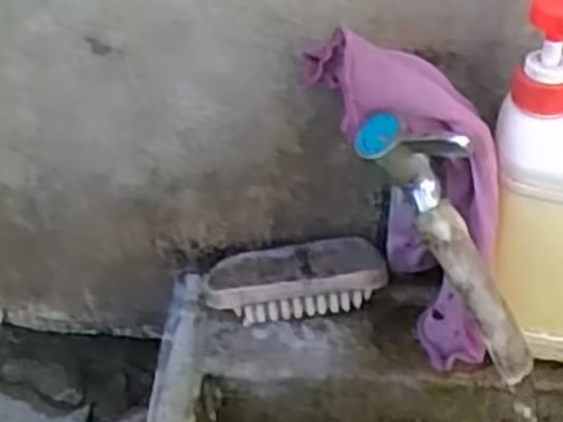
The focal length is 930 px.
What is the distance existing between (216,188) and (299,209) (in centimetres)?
6.0

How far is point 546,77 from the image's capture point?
1.583ft

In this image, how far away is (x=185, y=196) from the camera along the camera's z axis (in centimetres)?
65.7

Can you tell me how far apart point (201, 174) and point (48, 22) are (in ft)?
0.495

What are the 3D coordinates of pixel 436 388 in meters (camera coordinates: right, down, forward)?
(0.103, 0.118, 0.613)

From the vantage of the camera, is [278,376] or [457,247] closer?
[457,247]

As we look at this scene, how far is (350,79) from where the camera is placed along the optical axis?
1.573 feet

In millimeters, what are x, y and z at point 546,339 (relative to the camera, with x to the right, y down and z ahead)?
(166, 81, 577)

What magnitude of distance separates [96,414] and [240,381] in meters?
0.198

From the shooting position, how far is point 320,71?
52.5 cm

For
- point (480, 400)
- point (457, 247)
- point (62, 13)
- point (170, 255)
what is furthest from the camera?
point (170, 255)

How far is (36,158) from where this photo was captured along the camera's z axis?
0.631m

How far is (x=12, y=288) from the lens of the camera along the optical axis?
0.749m

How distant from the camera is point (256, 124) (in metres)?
0.598

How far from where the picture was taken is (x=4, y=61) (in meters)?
0.567

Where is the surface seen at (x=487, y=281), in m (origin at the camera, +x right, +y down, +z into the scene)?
(0.108, 0.037, 0.484)

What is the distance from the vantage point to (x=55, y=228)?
2.279 ft

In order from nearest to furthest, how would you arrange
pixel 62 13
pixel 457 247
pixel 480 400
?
pixel 457 247
pixel 62 13
pixel 480 400

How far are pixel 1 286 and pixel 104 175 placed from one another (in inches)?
6.76

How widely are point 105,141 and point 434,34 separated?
22.8 cm

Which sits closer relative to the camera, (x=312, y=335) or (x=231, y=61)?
(x=231, y=61)

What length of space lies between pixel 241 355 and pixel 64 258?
0.189 metres
